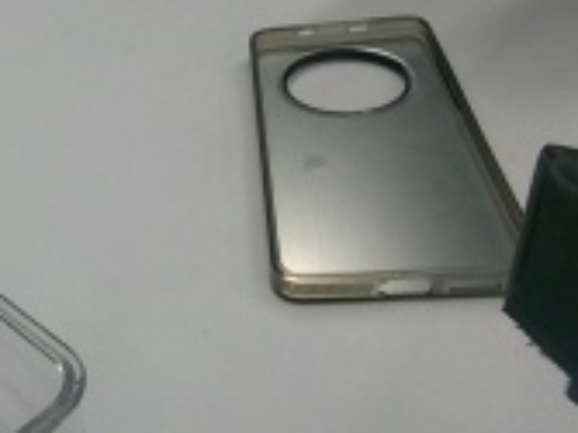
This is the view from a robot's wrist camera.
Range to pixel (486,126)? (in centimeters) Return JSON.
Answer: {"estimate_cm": 31.5}
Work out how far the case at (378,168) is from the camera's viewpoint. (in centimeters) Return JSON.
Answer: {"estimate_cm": 29.3}
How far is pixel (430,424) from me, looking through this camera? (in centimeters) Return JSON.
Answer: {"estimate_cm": 20.5}
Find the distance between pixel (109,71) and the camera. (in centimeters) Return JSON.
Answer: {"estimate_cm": 35.7}
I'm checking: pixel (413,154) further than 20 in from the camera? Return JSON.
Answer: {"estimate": false}
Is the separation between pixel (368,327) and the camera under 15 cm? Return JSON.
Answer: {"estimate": false}
